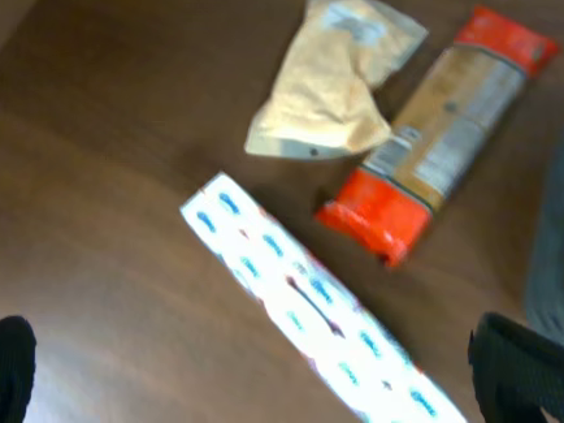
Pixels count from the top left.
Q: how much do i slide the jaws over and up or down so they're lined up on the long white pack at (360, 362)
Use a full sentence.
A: Lining the jaws up with the long white pack requires a translation of 7.0cm to the right and 18.2cm down.
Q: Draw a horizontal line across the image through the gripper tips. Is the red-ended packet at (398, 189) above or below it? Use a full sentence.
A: In the image, the red-ended packet at (398, 189) is above the gripper tips.
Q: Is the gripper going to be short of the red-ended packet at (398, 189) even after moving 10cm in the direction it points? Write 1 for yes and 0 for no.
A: 1
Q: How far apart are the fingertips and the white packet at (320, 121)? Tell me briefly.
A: The white packet at (320, 121) sits 35.8cm from the gripper's fingertips.
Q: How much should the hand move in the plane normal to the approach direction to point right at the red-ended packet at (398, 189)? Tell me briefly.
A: The gripper should go 12.2cm to the right and 10.2cm down.
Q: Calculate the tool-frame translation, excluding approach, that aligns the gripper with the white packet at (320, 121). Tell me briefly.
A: Move the gripper 5.4cm to the right and 5.7cm down.
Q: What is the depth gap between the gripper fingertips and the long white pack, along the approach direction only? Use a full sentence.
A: The forward distance from the fingertips along the gripper's axis to the long white pack is 15.4cm.
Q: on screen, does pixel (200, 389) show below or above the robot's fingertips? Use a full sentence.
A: Pixel (200, 389) appears below the robot's fingertips in the image.
